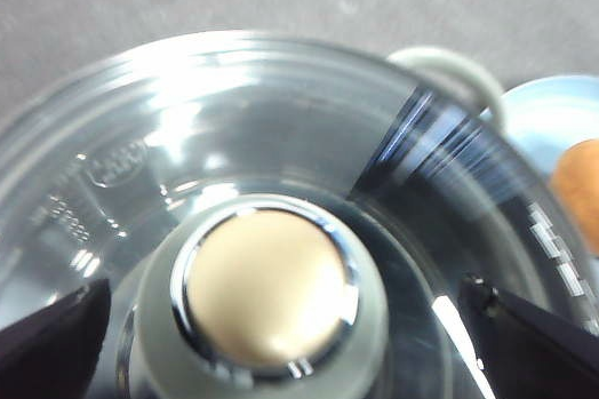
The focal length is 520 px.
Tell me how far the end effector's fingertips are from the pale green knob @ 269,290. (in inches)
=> Estimated at 0.3 inches.
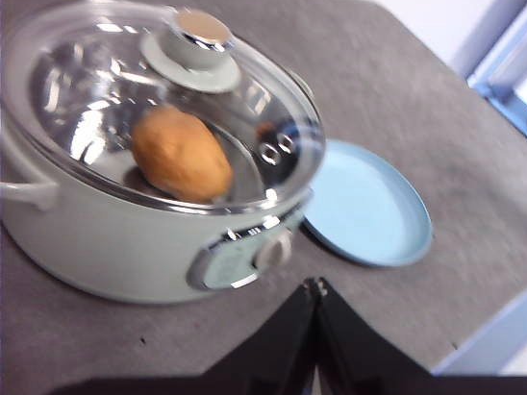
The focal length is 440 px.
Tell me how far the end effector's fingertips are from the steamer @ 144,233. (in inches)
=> Estimated at 6.8 inches.
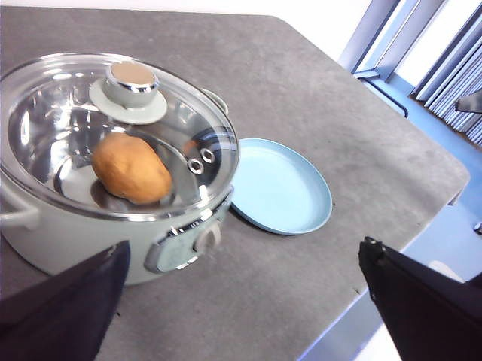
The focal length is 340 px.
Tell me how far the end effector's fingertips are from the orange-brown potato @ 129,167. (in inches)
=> Estimated at 10.2 inches.
